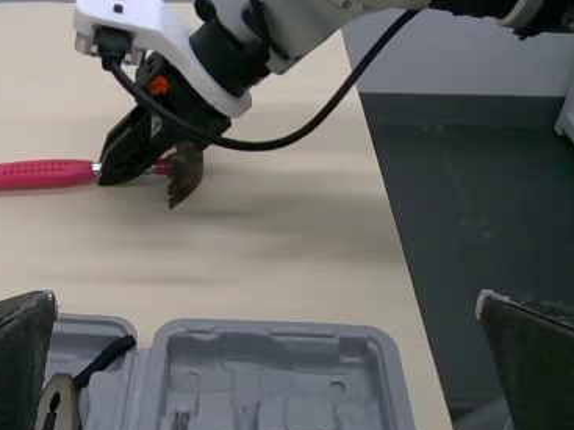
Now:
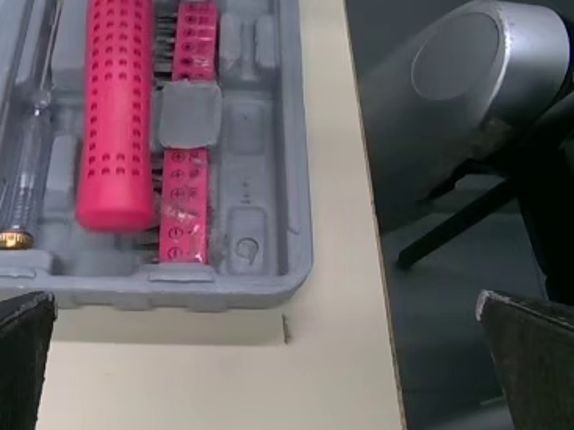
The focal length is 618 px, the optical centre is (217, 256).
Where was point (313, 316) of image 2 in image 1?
out of view
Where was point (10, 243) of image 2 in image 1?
out of view
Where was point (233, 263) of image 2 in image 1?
out of view
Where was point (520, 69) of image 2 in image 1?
out of view
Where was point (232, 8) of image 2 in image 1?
out of view
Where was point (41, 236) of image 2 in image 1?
out of view
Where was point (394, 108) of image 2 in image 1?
out of view
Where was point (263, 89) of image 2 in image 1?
out of view
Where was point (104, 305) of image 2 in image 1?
out of view
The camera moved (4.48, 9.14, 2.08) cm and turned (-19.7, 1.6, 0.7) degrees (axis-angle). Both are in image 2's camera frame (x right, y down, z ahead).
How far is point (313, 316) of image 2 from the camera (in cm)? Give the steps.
Same point in image 1: out of view, so can't triangulate
Estimated depth ~ 21.1 cm
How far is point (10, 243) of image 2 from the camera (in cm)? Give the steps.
Same point in image 1: out of view, so can't triangulate
Estimated depth ~ 20.7 cm
